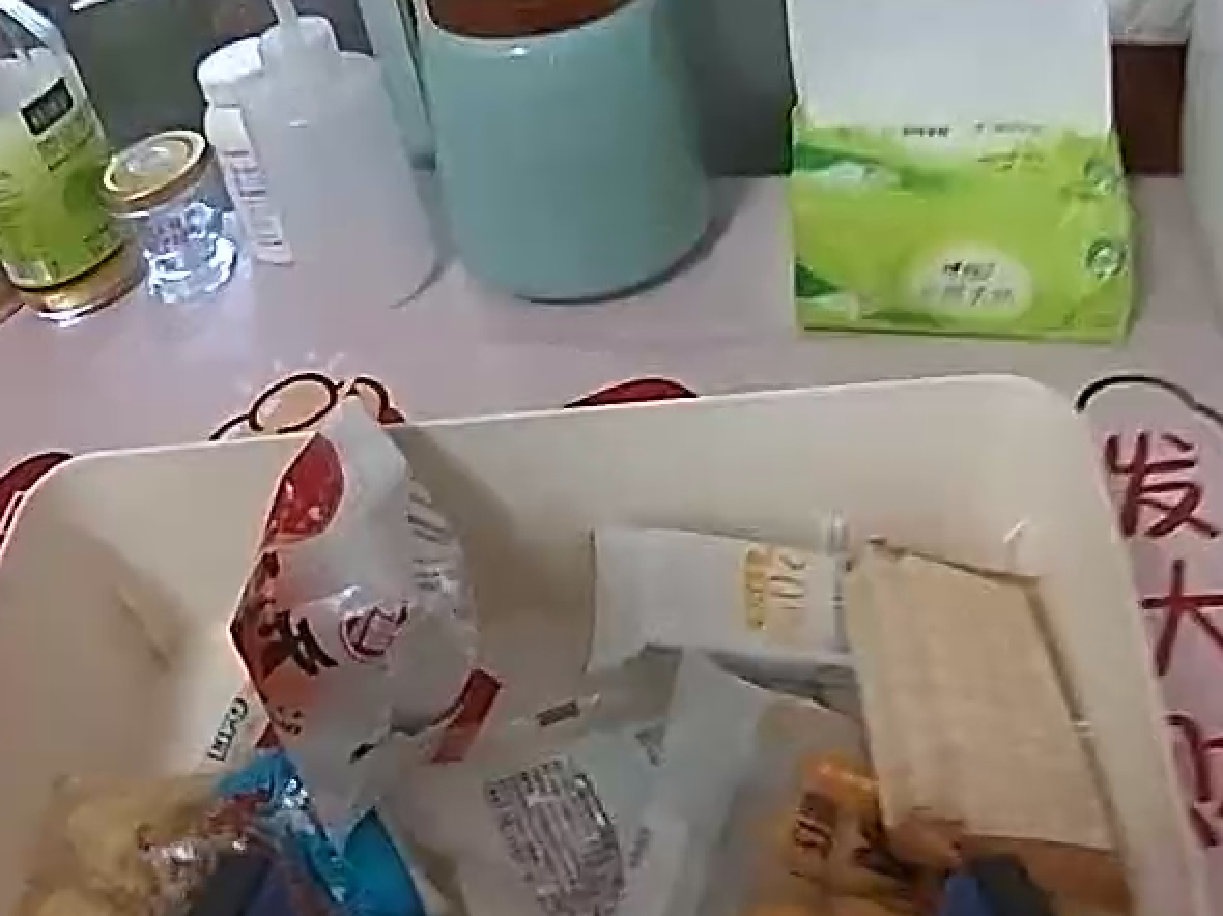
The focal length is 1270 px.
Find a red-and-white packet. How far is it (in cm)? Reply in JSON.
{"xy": [355, 626], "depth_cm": 28.6}
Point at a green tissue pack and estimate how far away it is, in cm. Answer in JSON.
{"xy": [952, 150], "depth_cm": 43.8}
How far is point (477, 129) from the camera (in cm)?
46.1
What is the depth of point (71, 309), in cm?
56.4
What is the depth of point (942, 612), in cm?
33.8
